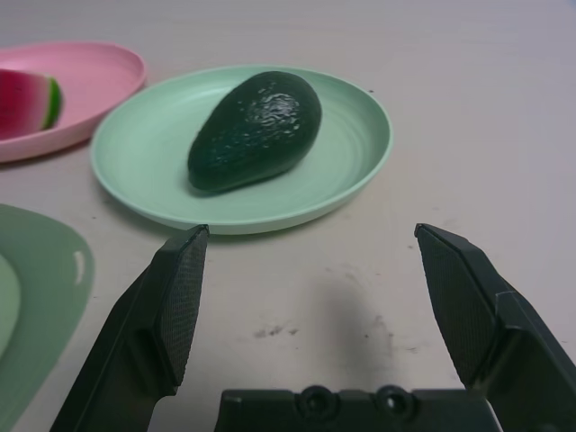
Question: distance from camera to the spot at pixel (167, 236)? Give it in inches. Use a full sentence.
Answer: Looking through the camera, the spot at pixel (167, 236) is about 8.0 inches away.

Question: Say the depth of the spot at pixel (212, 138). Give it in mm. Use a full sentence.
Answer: In camera coordinates, the spot at pixel (212, 138) has a depth of 205 millimetres.

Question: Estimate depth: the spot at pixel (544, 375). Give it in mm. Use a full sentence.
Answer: The distance from the camera to the spot at pixel (544, 375) is 70 millimetres.

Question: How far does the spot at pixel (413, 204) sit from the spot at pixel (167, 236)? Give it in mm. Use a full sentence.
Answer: Measured in 3D, the distance from the spot at pixel (167, 236) to the spot at pixel (413, 204) is 152 millimetres.

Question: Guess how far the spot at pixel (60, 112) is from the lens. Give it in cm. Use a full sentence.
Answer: The spot at pixel (60, 112) lies at roughly 30.3 centimetres from the camera.

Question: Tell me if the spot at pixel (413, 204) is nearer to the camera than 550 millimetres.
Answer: yes

